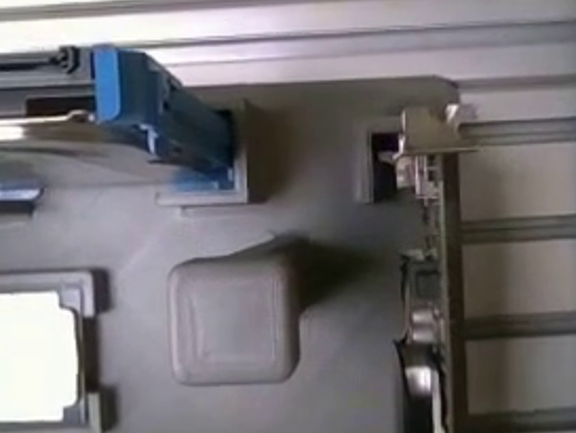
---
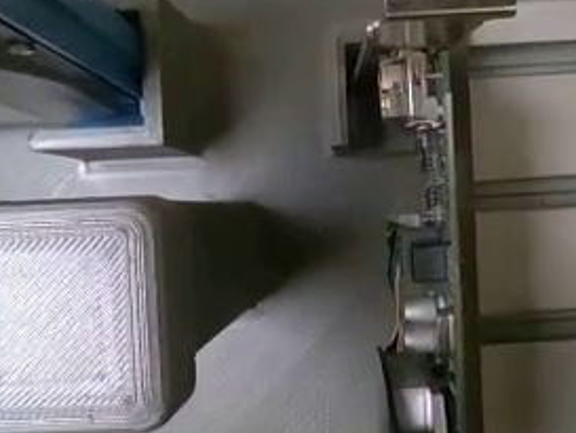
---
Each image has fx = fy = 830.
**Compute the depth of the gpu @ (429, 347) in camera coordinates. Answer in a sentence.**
From where the picture was taken, the gpu @ (429, 347) is about 0.164 m away.

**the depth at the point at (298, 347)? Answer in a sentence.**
The z-distance from the camera to the point at (298, 347) is 0.241 m.

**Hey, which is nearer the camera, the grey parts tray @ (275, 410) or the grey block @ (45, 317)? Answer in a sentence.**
The nearer to the camera, of the grey parts tray @ (275, 410) and the grey block @ (45, 317), is the grey block.

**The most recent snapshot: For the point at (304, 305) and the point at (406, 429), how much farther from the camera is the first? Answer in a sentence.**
The front-to-back separation from the point at (406, 429) back to the point at (304, 305) is 0.078 m.

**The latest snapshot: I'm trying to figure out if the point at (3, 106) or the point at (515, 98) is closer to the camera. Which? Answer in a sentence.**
Comparing how far the point at (3, 106) and the point at (515, 98) are from the camera, the nearer is the point at (3, 106).

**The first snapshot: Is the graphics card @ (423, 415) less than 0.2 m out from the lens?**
no

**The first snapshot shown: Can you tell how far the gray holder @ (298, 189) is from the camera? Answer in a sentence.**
The distance from the camera to the gray holder @ (298, 189) comes out to 0.335 m.

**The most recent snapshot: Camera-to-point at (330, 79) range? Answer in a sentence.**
The range from the camera to the point at (330, 79) is 0.202 m.

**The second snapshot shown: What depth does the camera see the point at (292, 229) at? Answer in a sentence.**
The camera sees the point at (292, 229) at a depth of 0.242 m.

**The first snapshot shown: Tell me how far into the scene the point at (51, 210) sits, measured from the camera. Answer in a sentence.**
The point at (51, 210) has a depth from the camera of 0.345 m.

